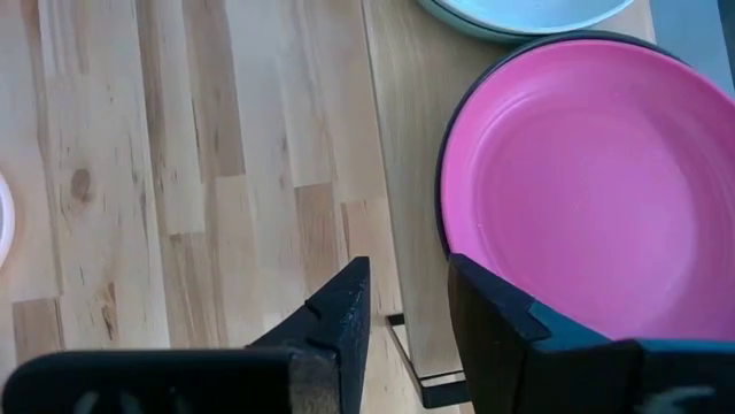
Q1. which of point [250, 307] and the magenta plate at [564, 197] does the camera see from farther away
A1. Point [250, 307]

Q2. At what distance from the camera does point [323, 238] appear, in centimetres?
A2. 37.0 centimetres

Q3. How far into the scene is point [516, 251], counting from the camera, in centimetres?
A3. 21.8 centimetres

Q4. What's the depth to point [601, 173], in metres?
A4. 0.227 metres

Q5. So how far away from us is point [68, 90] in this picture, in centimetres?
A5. 35.6 centimetres

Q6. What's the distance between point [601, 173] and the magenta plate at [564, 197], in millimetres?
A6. 29 millimetres

